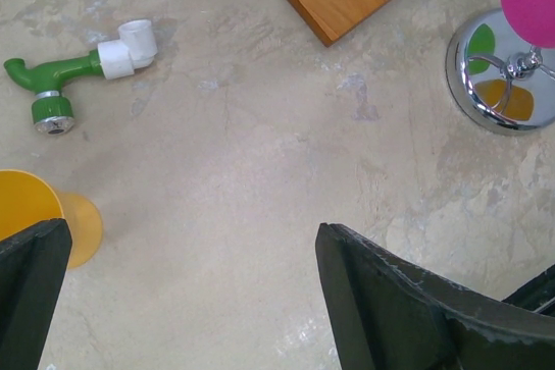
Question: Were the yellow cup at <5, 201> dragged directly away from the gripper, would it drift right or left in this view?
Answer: Left.

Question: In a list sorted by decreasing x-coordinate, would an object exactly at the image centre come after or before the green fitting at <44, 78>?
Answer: Before.

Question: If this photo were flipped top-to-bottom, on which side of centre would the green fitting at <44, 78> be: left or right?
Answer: Left.

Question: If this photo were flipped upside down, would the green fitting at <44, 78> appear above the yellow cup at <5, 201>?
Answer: No.

